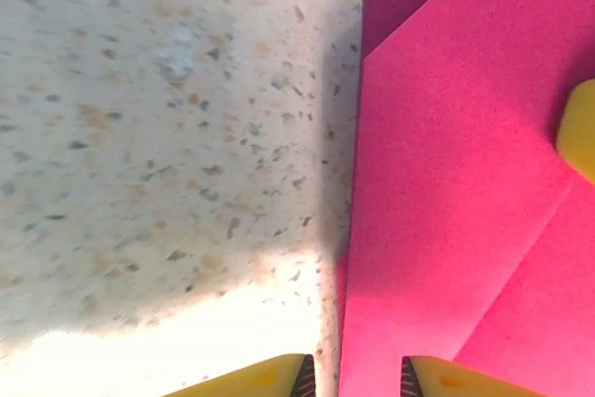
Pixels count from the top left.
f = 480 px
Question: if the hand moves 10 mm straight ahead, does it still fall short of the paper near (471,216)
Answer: yep

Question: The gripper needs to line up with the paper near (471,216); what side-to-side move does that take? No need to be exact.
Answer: right by 1 in

